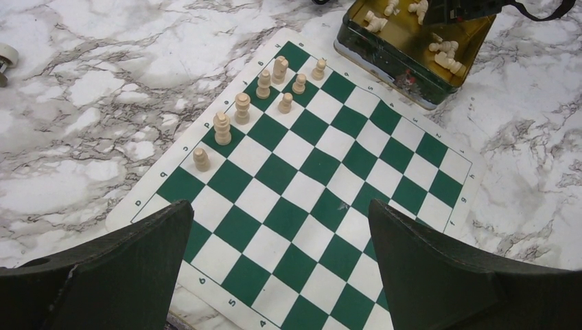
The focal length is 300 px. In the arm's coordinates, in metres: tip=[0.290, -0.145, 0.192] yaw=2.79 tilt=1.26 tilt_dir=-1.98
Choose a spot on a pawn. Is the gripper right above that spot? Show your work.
Pawn: pixel (199, 155)
Going straight down, the gripper lands at: (257, 248)
Gap right in the image: about -0.063 m
Gap up in the image: about 0.087 m
Image right, in the arm's axes = (cos(yaw), sin(yaw)) = (cos(2.79), sin(2.79)) = (-0.939, 0.344)
Image up, in the arm's axes = (-sin(yaw), cos(yaw)) = (-0.344, -0.939)
Move = gap right * image right + gap up * image up = -0.063 * (-0.939, 0.344) + 0.087 * (-0.344, -0.939) = (0.029, -0.103) m
New position = tip + move = (0.290, -0.145) + (0.029, -0.103) = (0.319, -0.248) m
Length of the move = sqrt(0.029^2 + (-0.103)^2) = 0.107 m
Lined up (within 0.02 m)? 0.107 >= 0.02, so no
